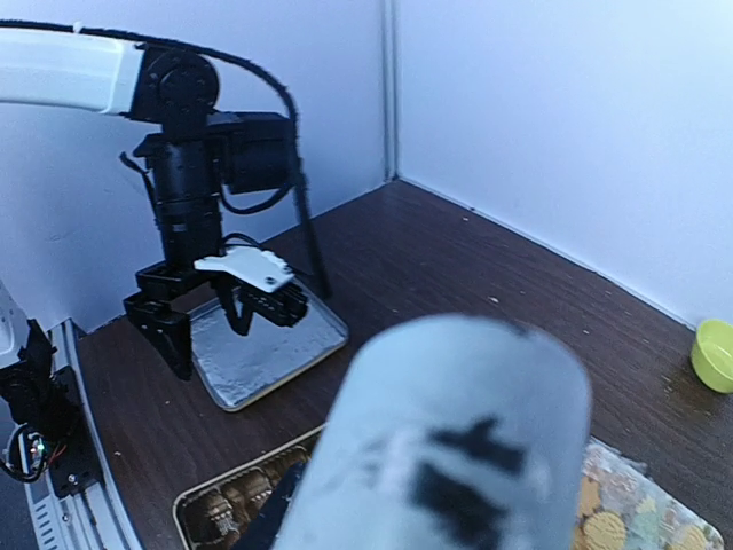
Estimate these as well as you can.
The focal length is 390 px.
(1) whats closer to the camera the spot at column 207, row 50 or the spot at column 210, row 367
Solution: The spot at column 207, row 50
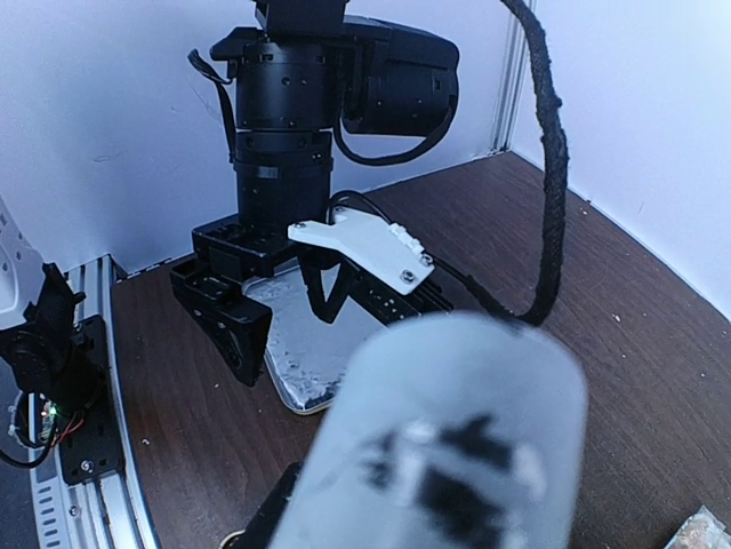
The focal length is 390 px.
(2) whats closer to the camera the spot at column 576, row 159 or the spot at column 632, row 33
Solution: The spot at column 632, row 33
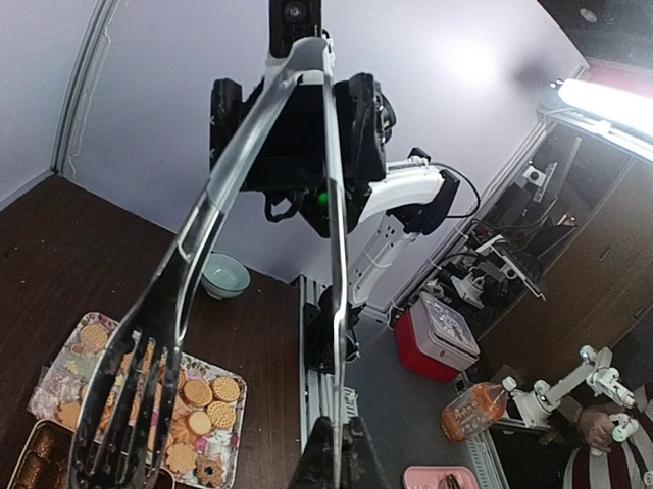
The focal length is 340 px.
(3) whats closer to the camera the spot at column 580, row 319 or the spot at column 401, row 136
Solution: The spot at column 401, row 136
